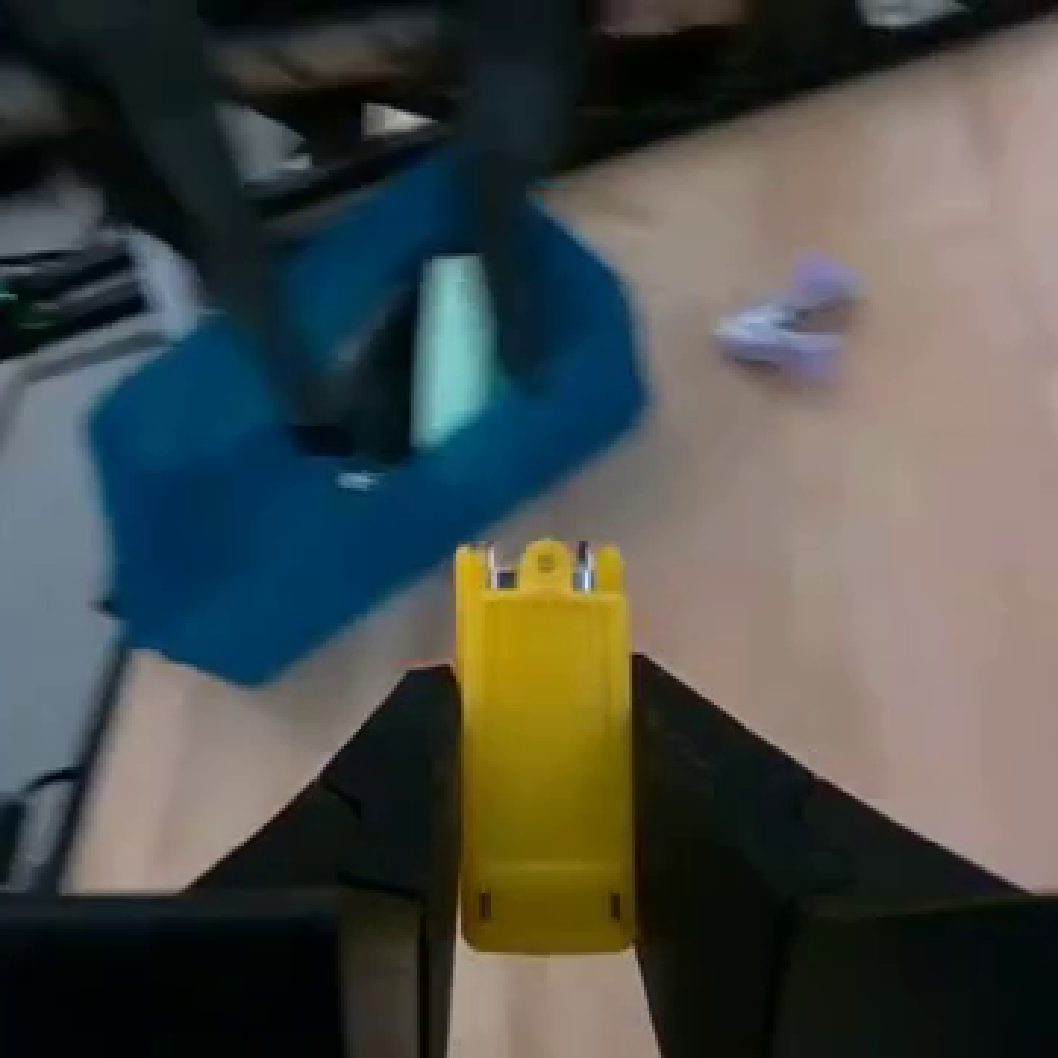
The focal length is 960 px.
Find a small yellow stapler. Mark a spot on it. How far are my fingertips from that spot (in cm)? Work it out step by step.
Where the fingertips would meet: pixel (526, 697), depth ≈ 10.9 cm
Small yellow stapler: pixel (542, 733), depth ≈ 9.0 cm
Forward = object depth - fingertip depth = 9.0 - 10.9 = -1.9 cm
Right of the fingertips ≈ 0.0 cm
Down from the fingertips ≈ 0.0 cm
Straight-line distance = √(forward² + right² + down²) = √((-1.9)² + 0.0² + 0.0²) = 1.9 cm
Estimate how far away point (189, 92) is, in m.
0.16
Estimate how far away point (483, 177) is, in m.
0.17
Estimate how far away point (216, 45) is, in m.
0.18
